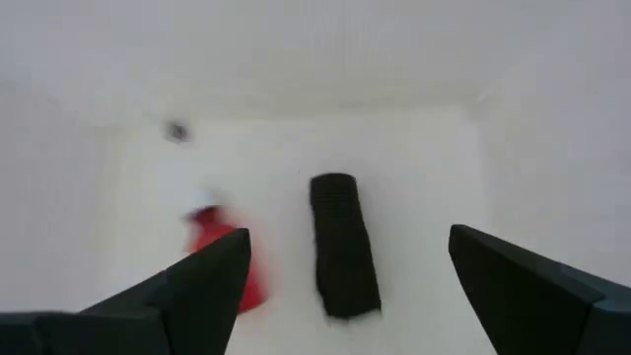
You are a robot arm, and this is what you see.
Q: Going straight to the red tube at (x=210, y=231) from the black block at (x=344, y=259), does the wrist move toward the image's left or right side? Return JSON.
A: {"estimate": "left"}
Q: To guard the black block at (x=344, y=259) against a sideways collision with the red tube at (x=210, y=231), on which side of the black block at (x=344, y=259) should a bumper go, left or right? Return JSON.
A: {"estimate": "left"}
